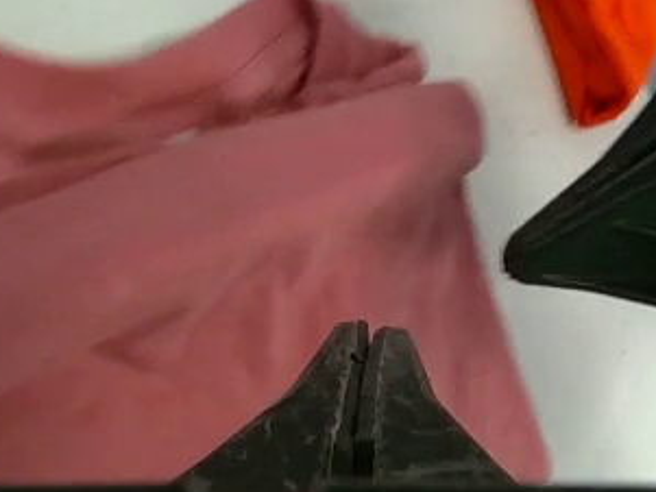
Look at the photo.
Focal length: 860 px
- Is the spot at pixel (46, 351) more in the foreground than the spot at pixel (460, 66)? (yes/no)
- Yes
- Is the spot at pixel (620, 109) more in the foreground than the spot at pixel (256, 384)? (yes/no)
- No
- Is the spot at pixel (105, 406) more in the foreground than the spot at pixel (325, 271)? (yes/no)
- Yes
